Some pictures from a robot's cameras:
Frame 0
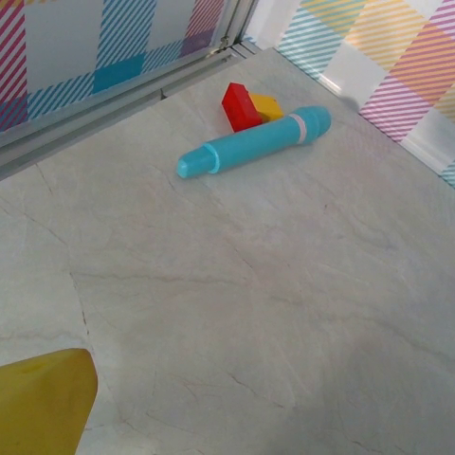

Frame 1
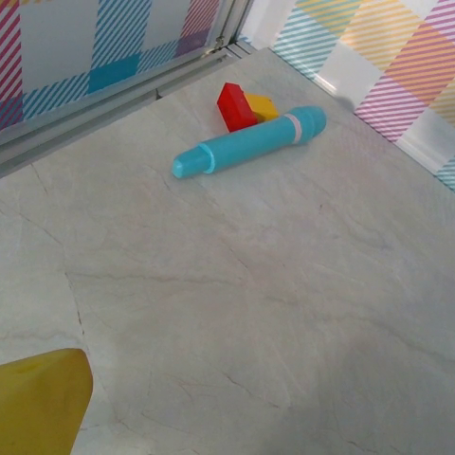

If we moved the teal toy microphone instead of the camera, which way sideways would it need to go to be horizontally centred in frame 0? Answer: Left.
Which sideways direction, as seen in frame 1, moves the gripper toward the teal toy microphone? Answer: Right.
